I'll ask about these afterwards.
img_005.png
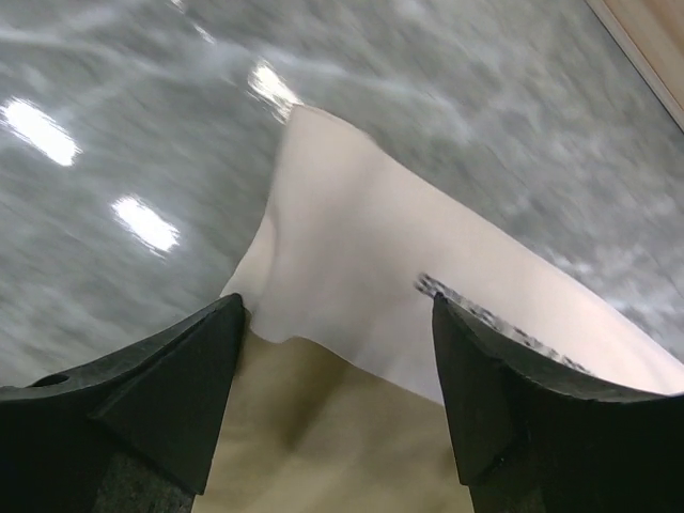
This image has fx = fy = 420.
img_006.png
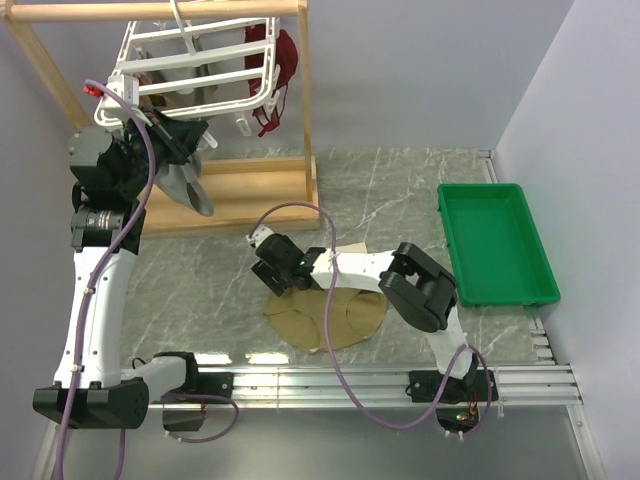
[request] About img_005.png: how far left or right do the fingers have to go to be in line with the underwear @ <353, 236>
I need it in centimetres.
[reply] Right: 0.6 cm.
